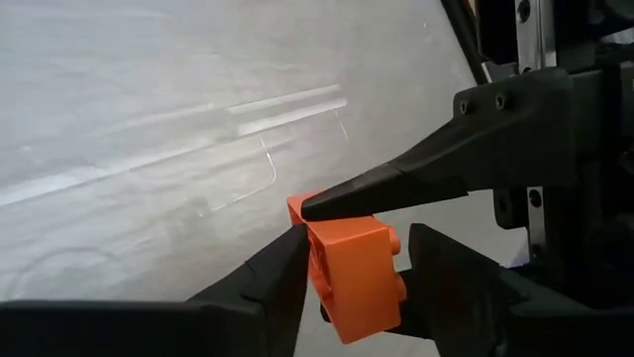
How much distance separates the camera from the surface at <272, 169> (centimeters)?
~24.9 centimeters.
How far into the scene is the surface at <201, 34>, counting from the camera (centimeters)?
~24.2 centimeters.
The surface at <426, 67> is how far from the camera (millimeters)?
~443 millimeters.
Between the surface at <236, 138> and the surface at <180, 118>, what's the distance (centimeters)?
~4.0 centimeters.
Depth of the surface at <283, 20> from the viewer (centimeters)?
~29.8 centimeters.
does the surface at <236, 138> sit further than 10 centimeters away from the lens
Yep.
